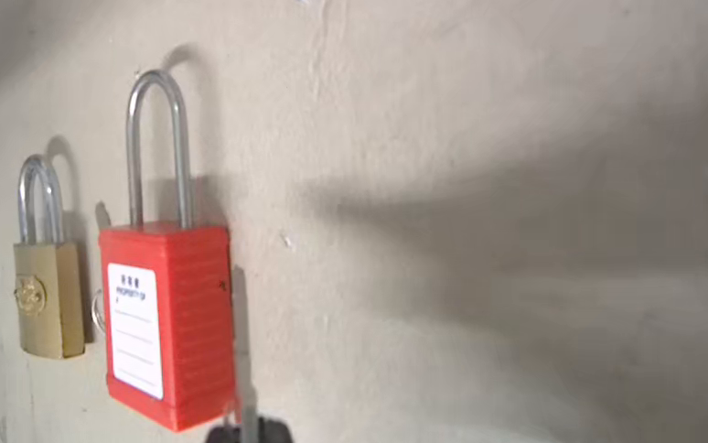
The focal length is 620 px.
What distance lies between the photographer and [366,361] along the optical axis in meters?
0.137

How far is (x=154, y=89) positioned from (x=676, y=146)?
142 mm

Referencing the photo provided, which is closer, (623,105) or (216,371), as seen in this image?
(623,105)

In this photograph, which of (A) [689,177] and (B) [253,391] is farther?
(B) [253,391]

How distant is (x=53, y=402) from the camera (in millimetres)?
264

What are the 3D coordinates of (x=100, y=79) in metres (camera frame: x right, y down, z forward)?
(-0.092, -0.047, 0.207)

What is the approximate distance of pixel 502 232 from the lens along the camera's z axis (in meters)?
0.112

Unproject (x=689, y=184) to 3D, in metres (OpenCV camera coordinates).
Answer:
(0.044, -0.006, 0.093)

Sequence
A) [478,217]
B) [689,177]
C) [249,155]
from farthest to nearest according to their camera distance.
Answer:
1. [249,155]
2. [478,217]
3. [689,177]

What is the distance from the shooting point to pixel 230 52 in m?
0.155

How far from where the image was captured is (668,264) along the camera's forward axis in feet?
0.316

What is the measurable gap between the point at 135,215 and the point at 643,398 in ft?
0.434

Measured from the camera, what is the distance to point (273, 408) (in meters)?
0.159

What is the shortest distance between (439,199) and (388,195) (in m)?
0.012

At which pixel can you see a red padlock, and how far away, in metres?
(186, 326), 0.155 metres

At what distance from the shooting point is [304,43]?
0.137 m

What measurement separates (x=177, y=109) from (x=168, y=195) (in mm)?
28

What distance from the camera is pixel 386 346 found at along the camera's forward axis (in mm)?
132
